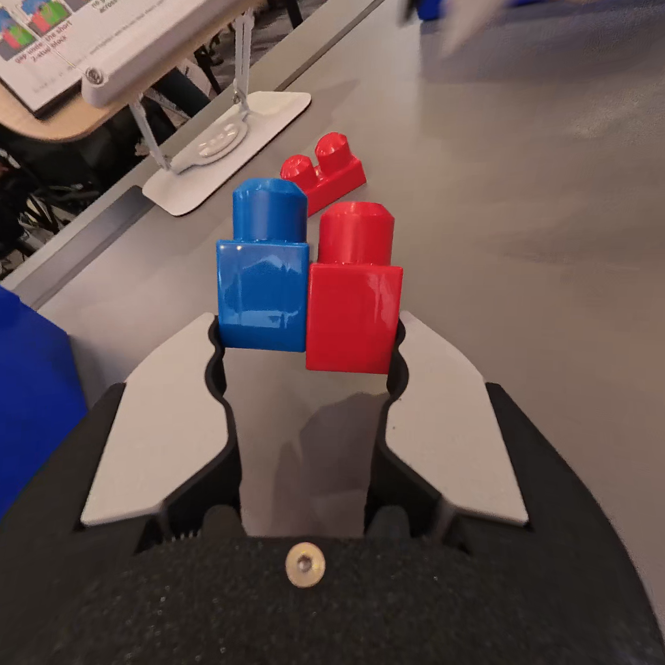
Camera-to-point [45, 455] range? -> about 16.8 centimeters
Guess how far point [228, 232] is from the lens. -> about 31.3 centimeters
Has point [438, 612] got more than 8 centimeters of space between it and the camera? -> no
